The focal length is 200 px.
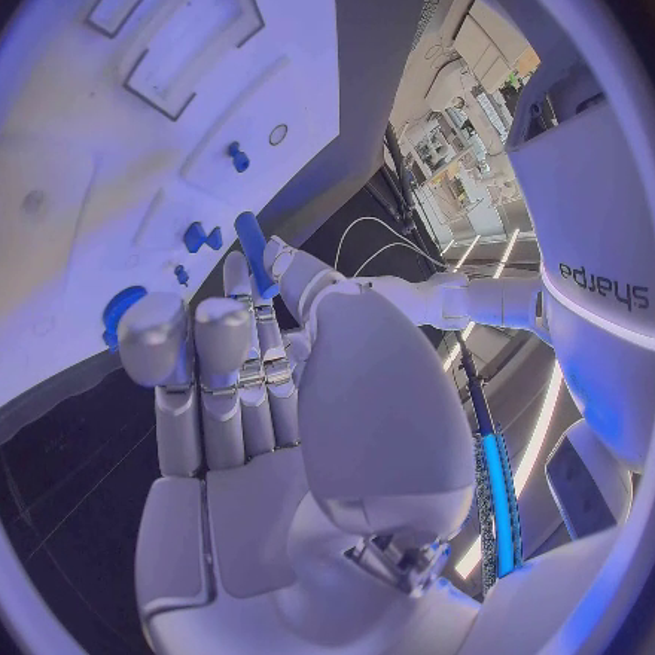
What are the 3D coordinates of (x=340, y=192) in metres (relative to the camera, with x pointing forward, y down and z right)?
(0.499, -0.291, 0.038)

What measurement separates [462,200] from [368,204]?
2.924 m

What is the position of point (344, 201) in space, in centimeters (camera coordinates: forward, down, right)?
(60.0, -32.3, 5.9)

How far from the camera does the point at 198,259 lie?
0.238 m

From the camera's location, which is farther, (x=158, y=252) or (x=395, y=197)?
(x=395, y=197)

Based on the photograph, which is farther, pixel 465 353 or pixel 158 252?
pixel 465 353

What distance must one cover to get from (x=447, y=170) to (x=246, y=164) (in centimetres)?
330.9

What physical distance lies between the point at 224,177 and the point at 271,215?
172 mm

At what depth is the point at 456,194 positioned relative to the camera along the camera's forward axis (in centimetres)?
244.4

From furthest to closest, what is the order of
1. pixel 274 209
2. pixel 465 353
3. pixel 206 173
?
pixel 465 353 > pixel 274 209 > pixel 206 173

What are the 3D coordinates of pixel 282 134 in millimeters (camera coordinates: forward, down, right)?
(170, -162, -44)

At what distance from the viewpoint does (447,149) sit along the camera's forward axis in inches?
105.53

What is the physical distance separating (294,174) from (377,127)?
205mm

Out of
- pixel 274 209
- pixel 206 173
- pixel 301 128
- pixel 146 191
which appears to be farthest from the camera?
pixel 274 209

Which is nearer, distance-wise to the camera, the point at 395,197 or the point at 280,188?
the point at 280,188

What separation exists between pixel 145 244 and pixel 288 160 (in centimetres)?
18.4

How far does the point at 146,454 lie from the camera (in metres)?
0.477

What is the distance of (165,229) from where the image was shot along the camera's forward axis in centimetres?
14.6

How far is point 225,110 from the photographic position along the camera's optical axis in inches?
4.02

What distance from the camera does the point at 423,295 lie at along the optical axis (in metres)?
0.393

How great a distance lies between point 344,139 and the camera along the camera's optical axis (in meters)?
0.272

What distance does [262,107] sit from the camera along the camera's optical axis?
0.124 meters

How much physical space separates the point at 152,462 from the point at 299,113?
0.885 metres
